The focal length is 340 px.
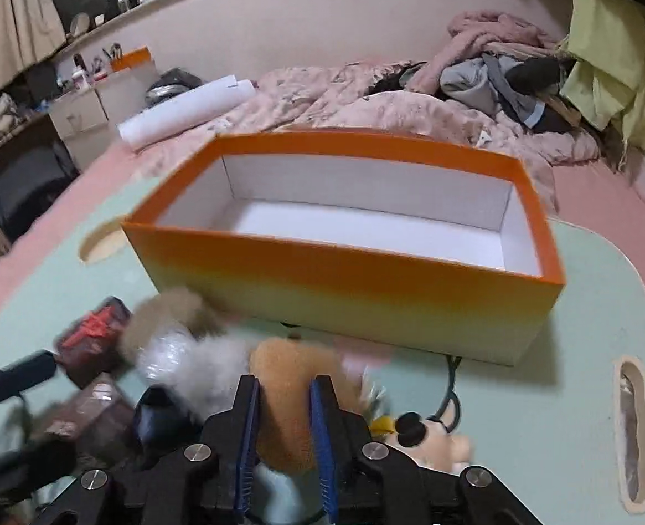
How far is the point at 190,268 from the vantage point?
19.0cm

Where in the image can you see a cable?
(447, 395)

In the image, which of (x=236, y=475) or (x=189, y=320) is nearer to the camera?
(x=236, y=475)

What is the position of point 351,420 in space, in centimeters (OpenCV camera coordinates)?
(0.9, 4.4, 8.7)

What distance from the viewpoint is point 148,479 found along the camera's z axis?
0.059 metres

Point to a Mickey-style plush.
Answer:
[428,439]

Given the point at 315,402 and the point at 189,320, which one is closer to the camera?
the point at 315,402

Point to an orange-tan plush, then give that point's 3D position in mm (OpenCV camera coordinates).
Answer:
[284, 406], at (-12, 48, 105)

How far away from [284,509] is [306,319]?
0.107 meters

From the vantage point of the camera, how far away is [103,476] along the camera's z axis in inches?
2.07

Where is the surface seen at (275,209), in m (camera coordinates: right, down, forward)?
(-0.041, -0.047, 0.298)

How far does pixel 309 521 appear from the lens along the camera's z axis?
0.122 metres

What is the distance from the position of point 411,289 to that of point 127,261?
0.247 meters

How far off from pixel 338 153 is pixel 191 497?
250mm

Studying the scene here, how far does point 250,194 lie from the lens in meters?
0.309

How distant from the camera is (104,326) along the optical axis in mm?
182

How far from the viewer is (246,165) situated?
0.286 m

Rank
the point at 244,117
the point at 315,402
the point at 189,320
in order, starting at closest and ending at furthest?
the point at 315,402
the point at 189,320
the point at 244,117

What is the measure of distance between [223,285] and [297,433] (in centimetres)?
11.2

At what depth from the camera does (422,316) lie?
0.547 feet
